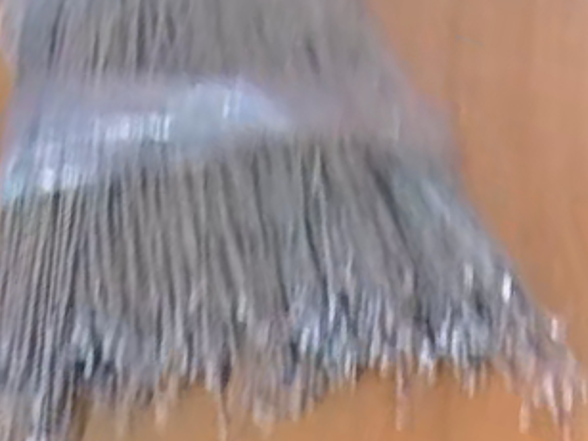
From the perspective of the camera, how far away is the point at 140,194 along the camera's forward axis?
1.192 feet

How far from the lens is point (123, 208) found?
0.36 meters

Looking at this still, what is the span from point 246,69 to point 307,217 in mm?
67

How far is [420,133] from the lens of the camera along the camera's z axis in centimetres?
39.1

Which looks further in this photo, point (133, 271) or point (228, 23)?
point (228, 23)

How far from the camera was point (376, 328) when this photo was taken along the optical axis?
0.34 m

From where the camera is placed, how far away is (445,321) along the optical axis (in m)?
0.34

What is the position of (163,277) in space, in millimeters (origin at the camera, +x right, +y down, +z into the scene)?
(-36, 15, 349)

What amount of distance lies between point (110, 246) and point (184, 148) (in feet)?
0.12

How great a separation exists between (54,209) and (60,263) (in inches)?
0.74

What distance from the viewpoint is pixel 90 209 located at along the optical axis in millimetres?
361

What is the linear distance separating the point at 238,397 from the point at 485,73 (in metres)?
0.16

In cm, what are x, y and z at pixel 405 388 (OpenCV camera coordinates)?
(3.0, 4.5, 33.1)

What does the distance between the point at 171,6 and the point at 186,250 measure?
108 millimetres

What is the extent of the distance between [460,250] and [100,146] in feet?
0.36

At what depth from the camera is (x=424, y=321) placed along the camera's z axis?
340 mm

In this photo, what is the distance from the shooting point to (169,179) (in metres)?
0.37

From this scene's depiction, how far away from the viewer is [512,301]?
0.33 meters

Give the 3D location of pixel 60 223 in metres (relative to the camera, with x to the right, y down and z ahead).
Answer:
(-0.066, 0.000, 0.359)

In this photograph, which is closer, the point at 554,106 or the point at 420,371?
the point at 420,371

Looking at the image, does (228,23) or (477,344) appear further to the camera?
(228,23)
